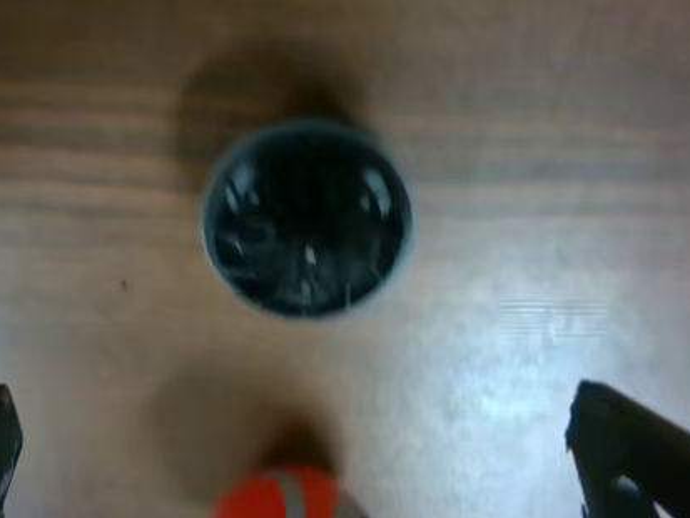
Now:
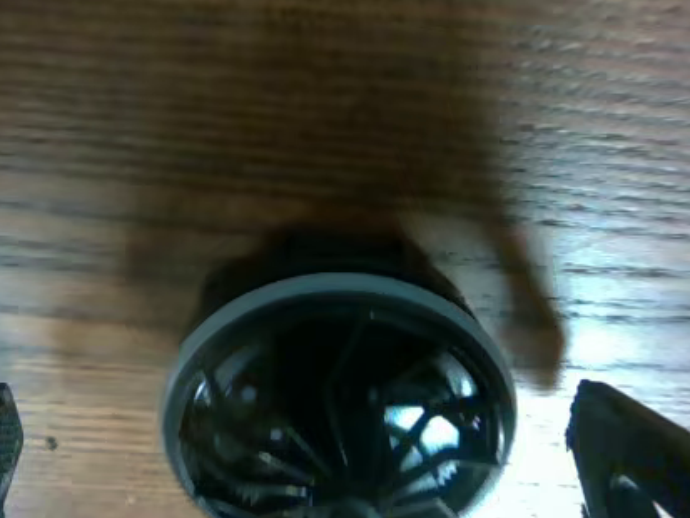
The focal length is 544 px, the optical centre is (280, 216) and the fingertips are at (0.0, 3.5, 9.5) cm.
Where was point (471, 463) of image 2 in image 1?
[388, 235]
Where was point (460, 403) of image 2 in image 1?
[376, 198]
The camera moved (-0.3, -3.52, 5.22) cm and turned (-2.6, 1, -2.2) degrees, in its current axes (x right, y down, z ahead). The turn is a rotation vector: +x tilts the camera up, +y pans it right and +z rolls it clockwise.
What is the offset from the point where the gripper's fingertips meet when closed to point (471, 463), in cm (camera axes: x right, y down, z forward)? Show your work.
In image 1: (388, 235)
Lens distortion: small
With the camera's turn undone = (388, 235) rotated by (2.6, -1, 2.2) degrees = (378, 214)
Parallax in y = 214 − 463 = -249 px
Pixels from centre = 214 − 216 = -2 px
Depth = (focal length × move down − pixels from centre × move ahead) / parallax = (544 × (-3.52) − (-2) × 5.22) / (-249) = (-1914.88 − (-10.44)) / (-249) = -1904.44 / (-249) = 7.6 cm
Right of the camera = (x − centre x) × depth / focal length = (471 − 280) × 7.6 / 544 = 2.7 cm
Down from the camera = (y − centre y) × depth / focal length = (463 − 216) × 7.6 / 544 = 3.5 cm
Offset = (right, down, depth) − fingertips = (2.7, 3.5, 7.6) − (0.0, 3.5, 9.5) = (2.7, 0.0, -1.9) cm
If I closed now, would that point be between the fingertips? maybe
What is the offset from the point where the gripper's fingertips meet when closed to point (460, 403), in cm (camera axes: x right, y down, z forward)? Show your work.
In image 1: (376, 198)
Lens distortion: small
With the camera's turn undone = (376, 198) rotated by (2.6, -1, 2.2) degrees = (368, 177)
Parallax in y = 177 − 403 = -226 px
Pixels from centre = 177 − 216 = -39 px
Depth = (focal length × move down − pixels from centre × move ahead) / parallax = (544 × (-3.52) − (-39) × 5.22) / (-226) = (-1914.88 − (-203.58)) / (-226) = -1711.3 / (-226) = 7.6 cm
Right of the camera = (x − centre x) × depth / focal length = (460 − 280) × 7.6 / 544 = 2.5 cm
Down from the camera = (y − centre y) × depth / focal length = (403 − 216) × 7.6 / 544 = 2.6 cm
Offset = (right, down, depth) − fingertips = (2.5, 2.6, 7.6) − (0.0, 3.5, 9.5) = (2.5, -0.9, -1.9) cm
If I closed now, would that point be between the fingertips? maybe
